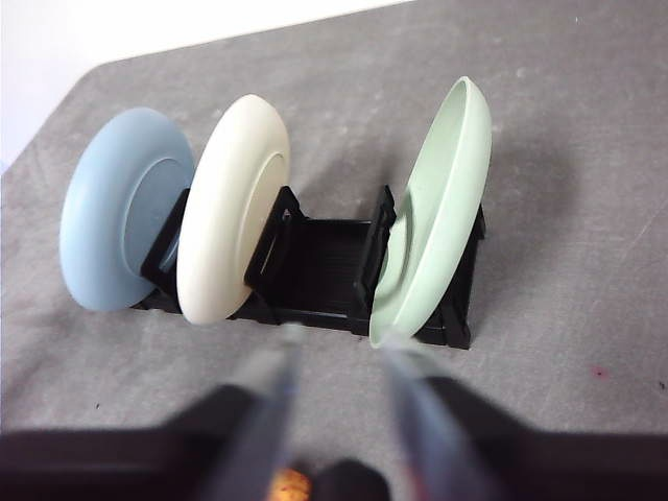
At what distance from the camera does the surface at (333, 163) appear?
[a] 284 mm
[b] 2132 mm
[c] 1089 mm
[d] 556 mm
[d] 556 mm

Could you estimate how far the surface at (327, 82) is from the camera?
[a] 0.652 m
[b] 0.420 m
[a] 0.652 m

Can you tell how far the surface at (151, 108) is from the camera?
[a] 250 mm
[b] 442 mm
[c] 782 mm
[c] 782 mm

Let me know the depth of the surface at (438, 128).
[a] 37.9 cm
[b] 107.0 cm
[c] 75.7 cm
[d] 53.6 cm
[a] 37.9 cm

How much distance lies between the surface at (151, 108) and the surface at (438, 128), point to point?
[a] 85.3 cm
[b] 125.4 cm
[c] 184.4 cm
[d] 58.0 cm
[d] 58.0 cm

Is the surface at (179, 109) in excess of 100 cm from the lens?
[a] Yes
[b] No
[b] No

